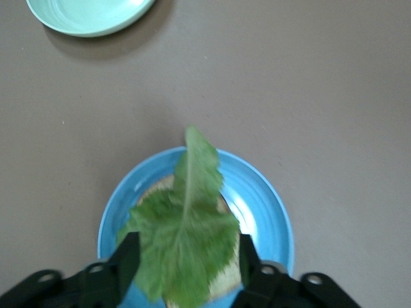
**Question:** Need the left-right offset of the bread slice at pixel (x=225, y=285) wrt the fingertips.
A. left: 3 cm
B. right: 3 cm
**Answer:** B.

**Question:** What's the straight-line gap from fingertip to the green lettuce leaf at pixel (x=186, y=224)?
A. 8 cm
B. 3 cm
C. 5 cm
**Answer:** A.

**Question:** In the gripper frame, how far must I translate up or down so I'm aligned with the bread slice at pixel (x=225, y=285)?
A. down: 8 cm
B. up: 8 cm
**Answer:** A.

**Question:** Advance the TCP 5 cm along its approach direction: would it remain short of the bread slice at pixel (x=225, y=285)?
A. Yes
B. No
**Answer:** A.

